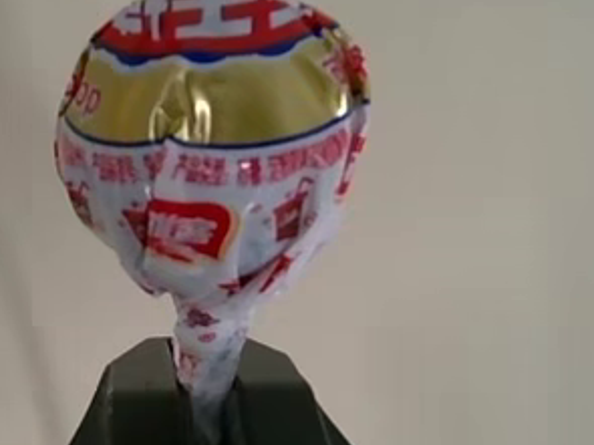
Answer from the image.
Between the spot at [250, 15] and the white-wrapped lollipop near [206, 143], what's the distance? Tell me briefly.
About 15 millimeters apart.
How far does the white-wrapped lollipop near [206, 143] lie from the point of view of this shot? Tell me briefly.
Around 72 millimeters.
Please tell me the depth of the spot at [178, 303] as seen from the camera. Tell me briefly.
76 millimeters from the camera.
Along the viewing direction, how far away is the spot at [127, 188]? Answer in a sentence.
Its depth is about 72 millimeters.
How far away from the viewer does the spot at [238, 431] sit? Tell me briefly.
Approximately 75 millimeters.
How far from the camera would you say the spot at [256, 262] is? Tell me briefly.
75 millimeters, roughly.
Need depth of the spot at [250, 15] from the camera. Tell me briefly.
Approximately 79 millimeters.
